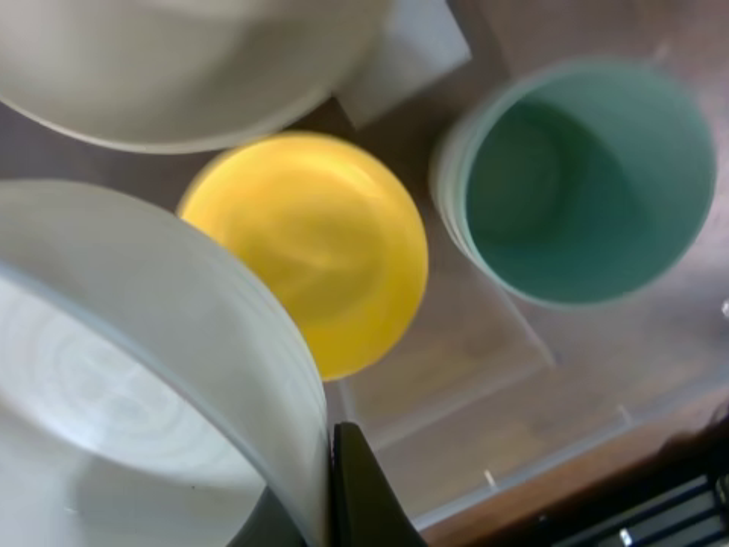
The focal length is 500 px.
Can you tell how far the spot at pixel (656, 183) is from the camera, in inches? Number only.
6.9
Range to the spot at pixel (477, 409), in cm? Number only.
32.0
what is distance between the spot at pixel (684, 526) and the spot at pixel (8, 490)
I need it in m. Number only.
0.384
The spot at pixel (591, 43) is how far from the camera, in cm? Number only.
26.7
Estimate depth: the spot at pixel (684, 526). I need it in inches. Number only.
13.1
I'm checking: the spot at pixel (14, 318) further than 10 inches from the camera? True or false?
false
